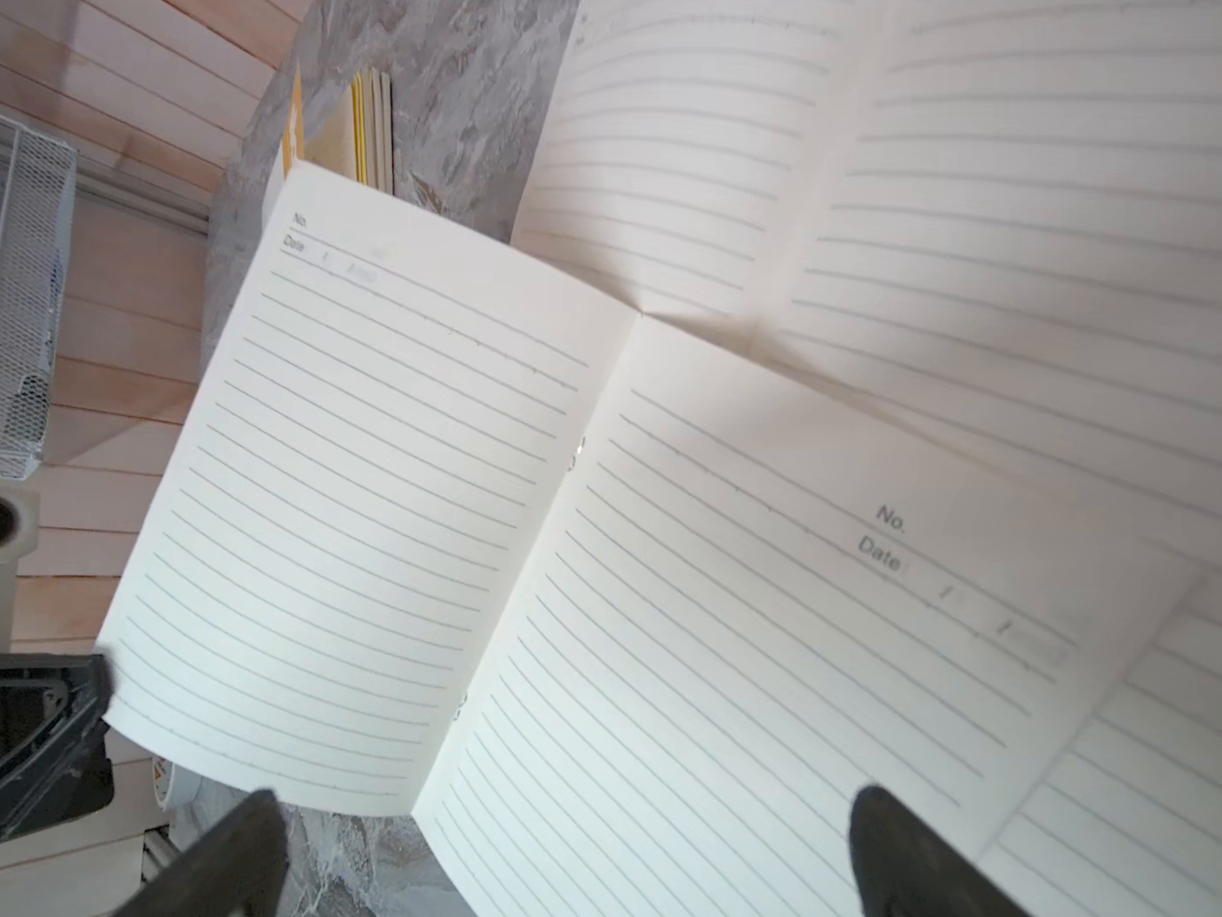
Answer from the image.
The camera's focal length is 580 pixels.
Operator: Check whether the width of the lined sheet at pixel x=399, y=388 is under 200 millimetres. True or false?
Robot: true
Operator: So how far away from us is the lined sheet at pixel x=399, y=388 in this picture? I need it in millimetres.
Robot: That's 200 millimetres.
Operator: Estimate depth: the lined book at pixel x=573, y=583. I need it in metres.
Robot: The depth is 0.219 metres.
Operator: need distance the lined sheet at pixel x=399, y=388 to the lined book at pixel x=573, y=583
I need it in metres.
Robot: My estimate is 0.090 metres.
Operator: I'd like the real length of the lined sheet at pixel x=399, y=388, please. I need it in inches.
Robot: I'd guess 8.1 inches.
